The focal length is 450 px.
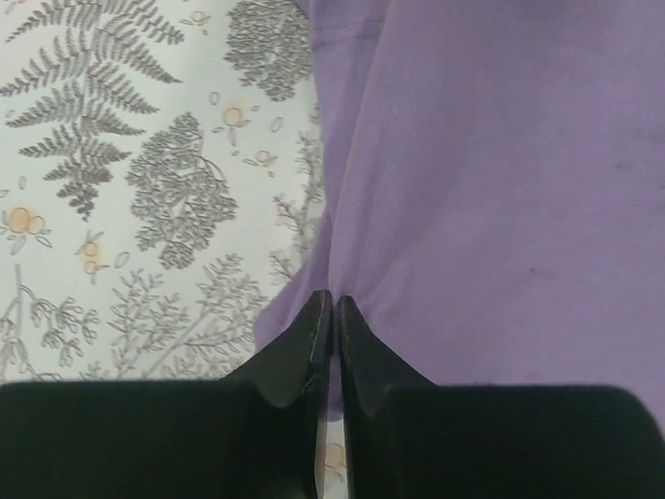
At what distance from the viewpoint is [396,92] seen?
7.10 inches

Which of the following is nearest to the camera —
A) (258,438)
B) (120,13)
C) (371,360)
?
(258,438)

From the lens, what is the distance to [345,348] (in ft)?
0.313

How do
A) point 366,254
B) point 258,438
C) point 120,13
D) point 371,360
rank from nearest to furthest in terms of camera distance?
1. point 258,438
2. point 371,360
3. point 366,254
4. point 120,13

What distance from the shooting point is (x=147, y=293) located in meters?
0.215

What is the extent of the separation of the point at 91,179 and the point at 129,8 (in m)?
0.092

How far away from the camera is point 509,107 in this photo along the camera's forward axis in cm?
18.8

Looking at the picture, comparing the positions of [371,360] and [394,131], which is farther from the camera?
[394,131]

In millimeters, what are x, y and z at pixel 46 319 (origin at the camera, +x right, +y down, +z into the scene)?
(-141, 34, 221)

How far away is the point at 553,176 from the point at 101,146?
0.213 metres

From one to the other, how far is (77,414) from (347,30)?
0.209m

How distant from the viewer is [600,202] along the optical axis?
0.185 meters

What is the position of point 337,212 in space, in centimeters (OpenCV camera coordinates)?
(0.2, -1.5, 17.6)

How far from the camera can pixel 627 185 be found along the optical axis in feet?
0.603

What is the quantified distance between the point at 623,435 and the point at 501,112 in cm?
17.9

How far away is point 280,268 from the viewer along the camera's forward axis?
8.19 inches

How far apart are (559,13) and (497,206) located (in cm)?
8.5

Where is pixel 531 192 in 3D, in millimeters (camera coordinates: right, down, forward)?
(83, -24, 187)

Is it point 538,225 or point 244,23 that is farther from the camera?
point 244,23

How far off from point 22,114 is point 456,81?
219 millimetres

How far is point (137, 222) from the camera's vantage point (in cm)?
22.0

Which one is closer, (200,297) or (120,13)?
(200,297)

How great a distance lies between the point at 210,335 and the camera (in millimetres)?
209
